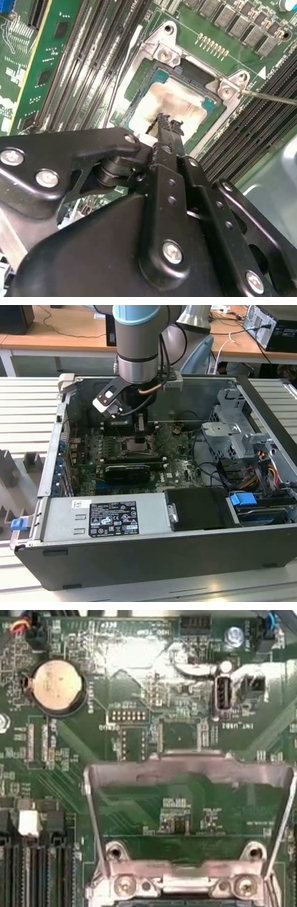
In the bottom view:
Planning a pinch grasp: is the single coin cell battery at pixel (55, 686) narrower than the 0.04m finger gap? Yes
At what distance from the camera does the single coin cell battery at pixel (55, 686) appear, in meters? 0.180m
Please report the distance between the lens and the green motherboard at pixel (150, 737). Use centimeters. 18.6cm
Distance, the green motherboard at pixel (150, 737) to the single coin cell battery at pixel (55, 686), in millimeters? 42mm
